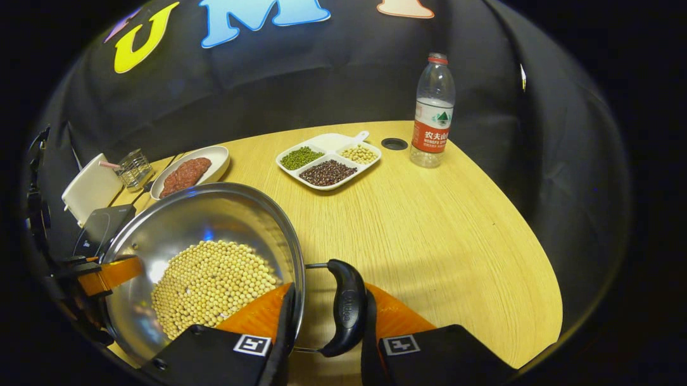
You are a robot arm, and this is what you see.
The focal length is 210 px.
Tell me the distance from the camera to the surface at [415, 135]. Use millimeters.
Answer: 312
Need the farther of the surface at [373, 61] and the surface at [403, 301] from the camera.
Answer: surface at [373, 61]
How far does the surface at [385, 201] sit from the surface at [415, 135], in millimeters?
Answer: 140
Work out how far the surface at [385, 201] is from the camera's viewpoint. Use millimeters.
Answer: 276
How far from the surface at [323, 78] is the surface at [258, 274], in millimeters?
Answer: 516
At what distance from the camera does the surface at [258, 274] appear, in millimeters?
Answer: 172
